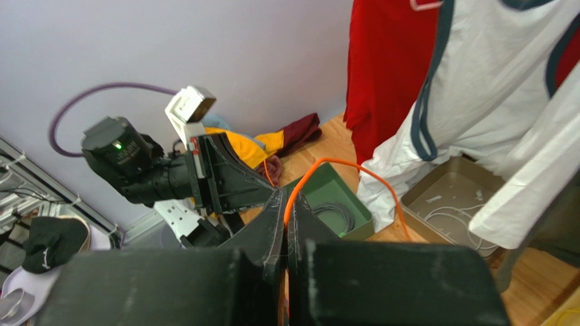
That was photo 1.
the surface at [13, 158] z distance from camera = 622 mm.
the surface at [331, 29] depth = 851 mm.
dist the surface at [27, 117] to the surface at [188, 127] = 503 mm.
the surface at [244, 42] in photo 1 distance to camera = 756 mm.
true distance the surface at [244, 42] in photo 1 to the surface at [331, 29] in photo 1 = 269 mm.
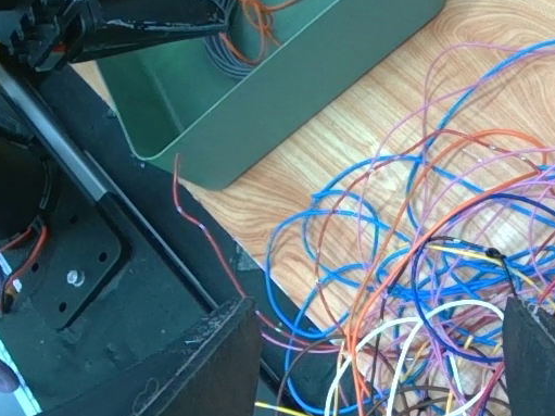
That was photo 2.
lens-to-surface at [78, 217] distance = 465 mm.
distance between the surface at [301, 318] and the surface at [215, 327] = 248 mm.
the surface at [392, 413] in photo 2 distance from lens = 327 mm.
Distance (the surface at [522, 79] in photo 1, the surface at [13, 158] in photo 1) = 1013 mm.
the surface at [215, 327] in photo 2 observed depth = 125 mm.
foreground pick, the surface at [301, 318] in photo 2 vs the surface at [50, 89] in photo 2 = The surface at [301, 318] in photo 2.
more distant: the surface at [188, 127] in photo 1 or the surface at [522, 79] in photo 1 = The surface at [522, 79] in photo 1.
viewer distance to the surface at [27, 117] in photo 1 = 616 mm.
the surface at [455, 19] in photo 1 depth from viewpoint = 360 mm.
